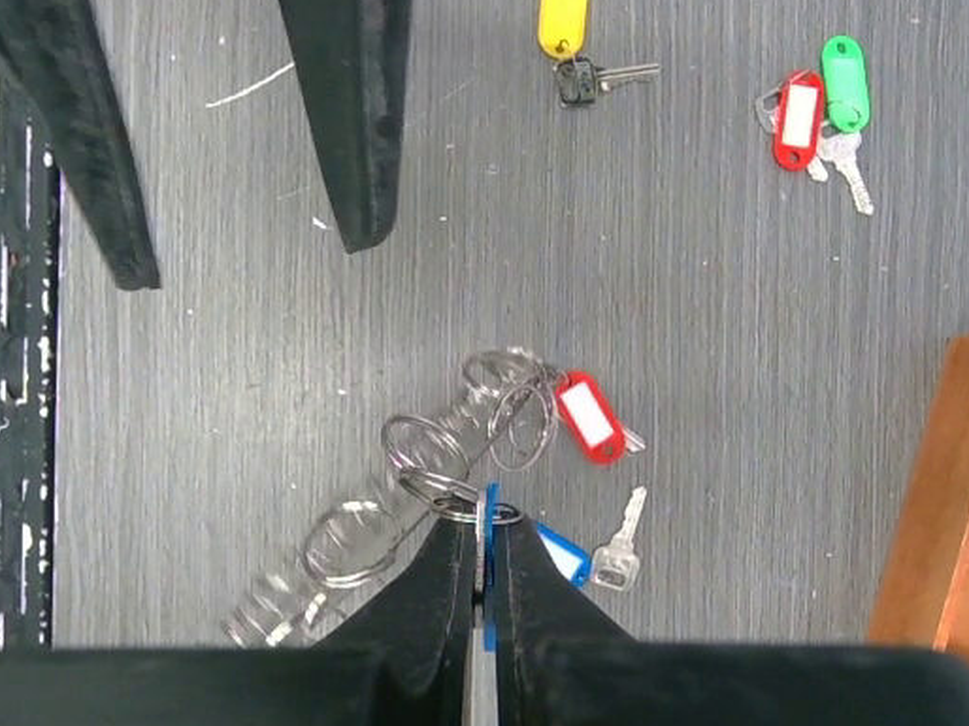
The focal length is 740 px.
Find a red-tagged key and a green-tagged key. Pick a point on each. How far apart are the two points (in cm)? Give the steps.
Red-tagged key: pixel (802, 99), depth ≈ 36.6 cm
Green-tagged key: pixel (849, 108), depth ≈ 36.9 cm
Difference across the image ≈ 2.5 cm
Depth difference = 36.9 - 36.6 = 0.3 cm
Distance = √(difference across the image² + depth difference²) = √(2.5² + 0.3²) = 2.5 cm
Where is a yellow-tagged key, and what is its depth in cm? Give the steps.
Location: (558, 4)
Edge pixels: (541, 15), (586, 18)
Apparent size = √((586 - 541)² + (18 - 15)²) = 45 px
True size ≈ 2.2 cm
Depth = focal length × true size / apparent size = 740 × 2.2 / 45 = 36.2 cm
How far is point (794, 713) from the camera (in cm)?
3.3
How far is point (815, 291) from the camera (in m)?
0.376
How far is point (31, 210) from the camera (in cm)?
32.8
